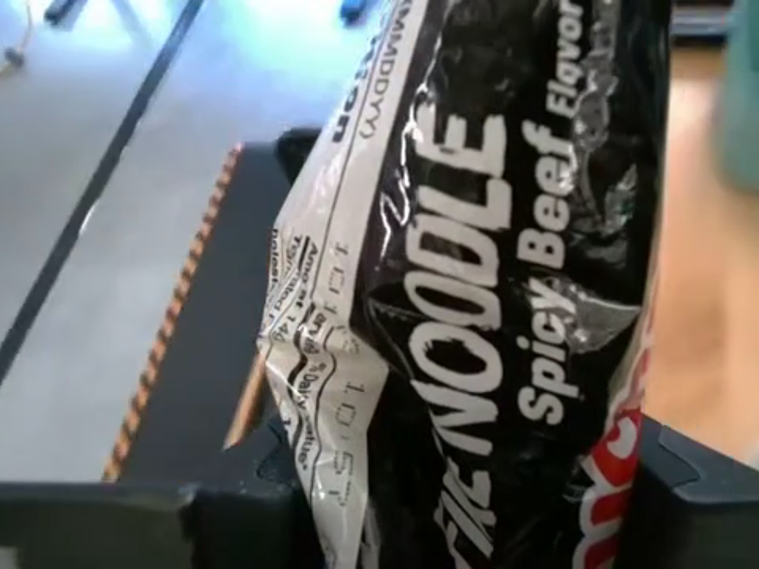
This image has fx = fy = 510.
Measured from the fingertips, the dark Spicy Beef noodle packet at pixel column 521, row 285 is 0.058 metres away.
